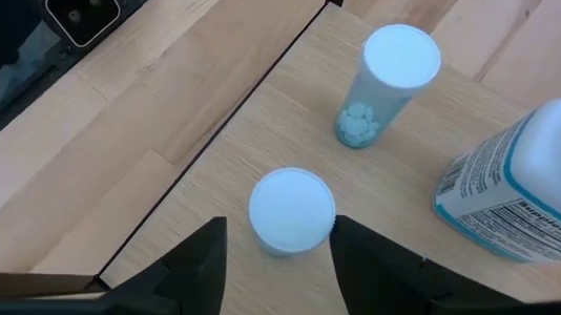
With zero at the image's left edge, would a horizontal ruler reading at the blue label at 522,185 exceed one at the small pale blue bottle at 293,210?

yes

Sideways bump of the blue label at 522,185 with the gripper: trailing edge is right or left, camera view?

left

